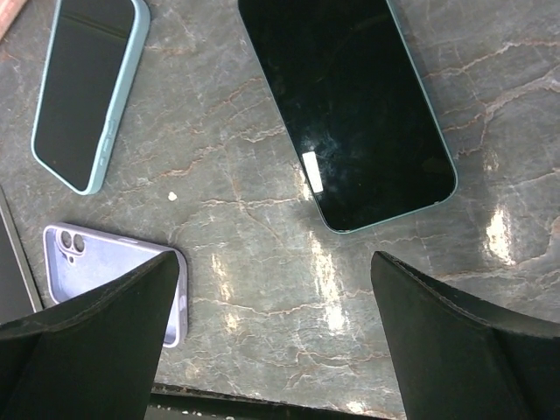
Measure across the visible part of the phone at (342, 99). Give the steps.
Physical size ~ 6.9 cm
Endpoints: (284, 122), (416, 71)
Size in the image = sqrt((416 - 284)**2 + (122 - 71)**2) = 142 px
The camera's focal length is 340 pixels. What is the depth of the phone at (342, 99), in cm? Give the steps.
Depth = focal length * physical size / size in the image = 340 * 6.9 / 142 = 16.5 cm
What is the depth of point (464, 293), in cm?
9.5
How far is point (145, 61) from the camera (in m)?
0.232
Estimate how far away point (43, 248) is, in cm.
32.1
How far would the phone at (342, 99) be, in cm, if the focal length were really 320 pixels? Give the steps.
Depth = focal length * physical size / size in the image = 320 * 6.9 / 142 = 15.5 cm
